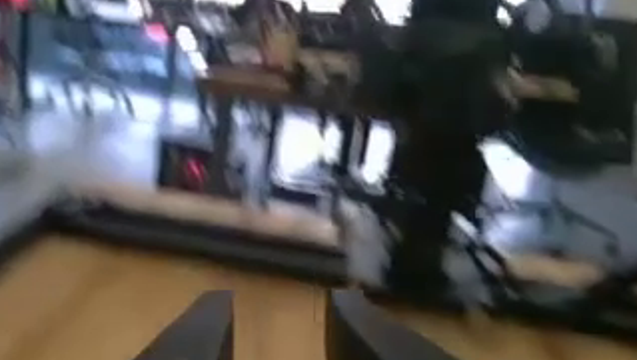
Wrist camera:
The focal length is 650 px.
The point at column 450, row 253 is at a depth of 24.4in.
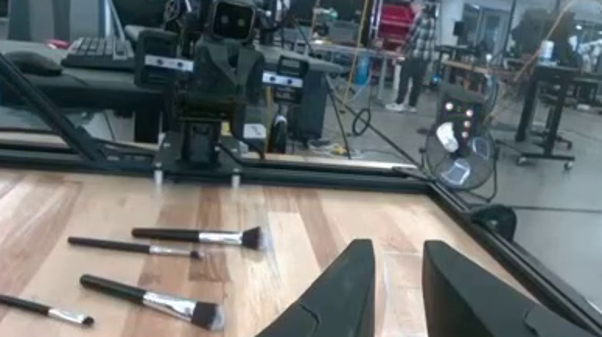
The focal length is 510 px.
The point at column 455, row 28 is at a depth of 192.2in.
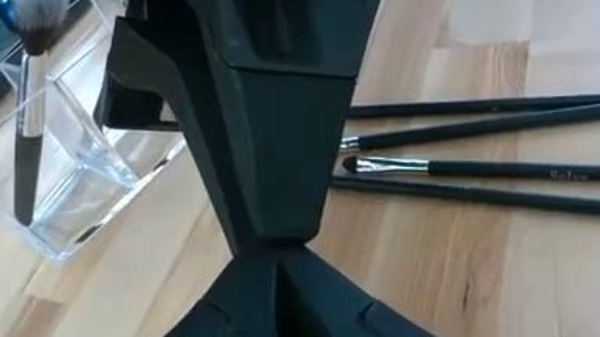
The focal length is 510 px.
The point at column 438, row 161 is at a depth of 8.4in.
